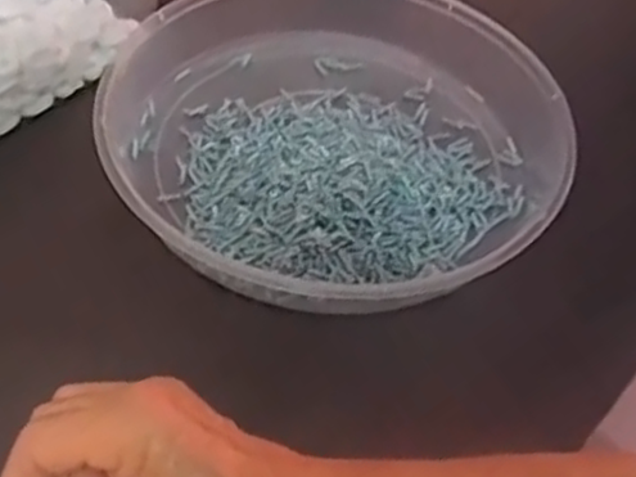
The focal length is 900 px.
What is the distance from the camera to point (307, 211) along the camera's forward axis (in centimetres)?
42.5

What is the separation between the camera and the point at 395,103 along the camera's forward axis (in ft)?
1.73

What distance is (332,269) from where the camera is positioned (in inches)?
16.75

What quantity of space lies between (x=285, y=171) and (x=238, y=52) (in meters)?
0.12

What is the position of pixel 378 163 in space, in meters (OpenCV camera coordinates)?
(0.028, -0.035, 0.439)

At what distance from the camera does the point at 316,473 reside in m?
0.31

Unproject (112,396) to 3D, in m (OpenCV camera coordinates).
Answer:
(-0.071, 0.055, 0.302)

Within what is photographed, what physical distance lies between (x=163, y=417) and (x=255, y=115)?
244 mm

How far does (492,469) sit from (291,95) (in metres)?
0.26

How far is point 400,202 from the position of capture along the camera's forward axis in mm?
446

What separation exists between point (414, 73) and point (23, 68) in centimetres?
22.5

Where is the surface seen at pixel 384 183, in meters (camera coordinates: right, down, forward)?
(0.031, -0.026, 0.437)

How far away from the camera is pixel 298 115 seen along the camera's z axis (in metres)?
0.50

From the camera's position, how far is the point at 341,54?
0.54 meters

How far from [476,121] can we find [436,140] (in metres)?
0.03

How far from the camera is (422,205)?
454mm

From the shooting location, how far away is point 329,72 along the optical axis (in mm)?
538
